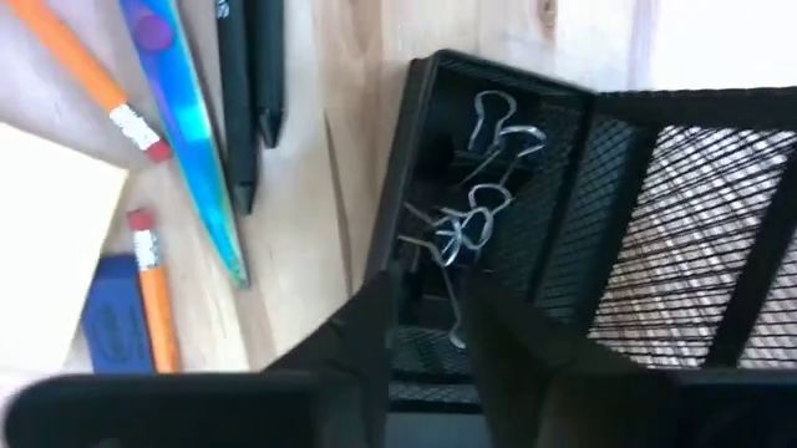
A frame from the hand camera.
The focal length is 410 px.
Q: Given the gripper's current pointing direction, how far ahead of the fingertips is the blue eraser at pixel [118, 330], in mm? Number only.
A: 29
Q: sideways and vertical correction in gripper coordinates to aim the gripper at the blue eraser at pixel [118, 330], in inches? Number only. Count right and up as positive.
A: -4.5, -1.3
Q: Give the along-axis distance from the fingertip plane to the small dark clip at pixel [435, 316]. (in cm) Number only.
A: 4.8
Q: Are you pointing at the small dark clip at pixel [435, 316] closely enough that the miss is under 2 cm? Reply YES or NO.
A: NO.
